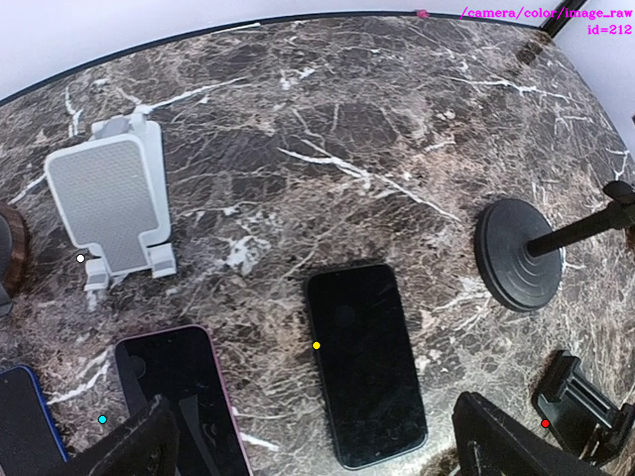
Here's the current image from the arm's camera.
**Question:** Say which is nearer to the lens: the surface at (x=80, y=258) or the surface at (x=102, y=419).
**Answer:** surface at (x=102, y=419)

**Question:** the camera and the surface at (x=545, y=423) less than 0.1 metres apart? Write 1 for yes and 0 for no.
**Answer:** 0

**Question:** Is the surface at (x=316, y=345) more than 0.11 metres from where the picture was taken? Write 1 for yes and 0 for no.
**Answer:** 1

